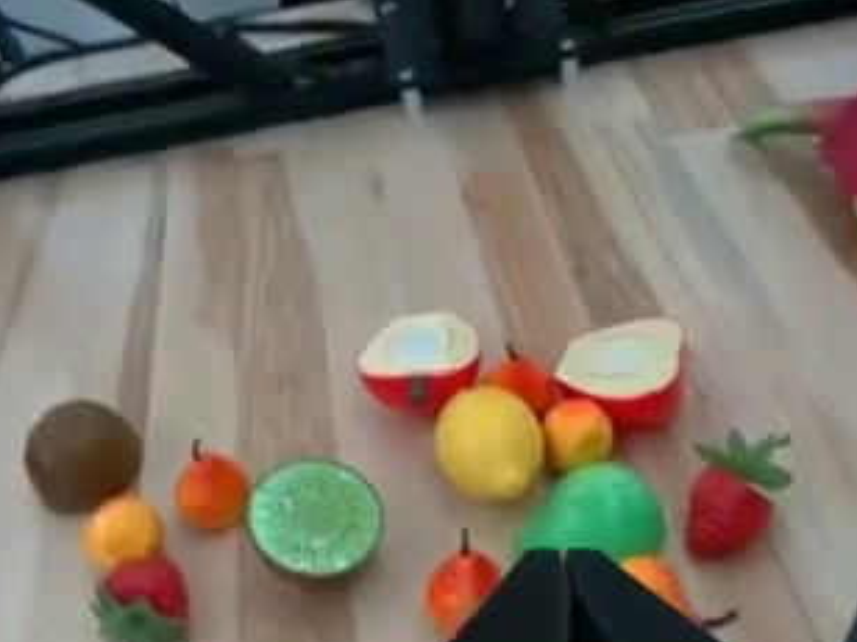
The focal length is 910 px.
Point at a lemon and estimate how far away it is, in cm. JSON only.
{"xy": [491, 443], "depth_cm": 35.6}
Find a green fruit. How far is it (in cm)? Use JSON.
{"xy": [594, 509], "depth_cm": 34.5}
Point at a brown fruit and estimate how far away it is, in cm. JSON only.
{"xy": [82, 451], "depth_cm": 38.7}
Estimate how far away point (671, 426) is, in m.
0.40
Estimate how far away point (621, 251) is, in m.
0.48
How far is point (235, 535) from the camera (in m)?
0.38
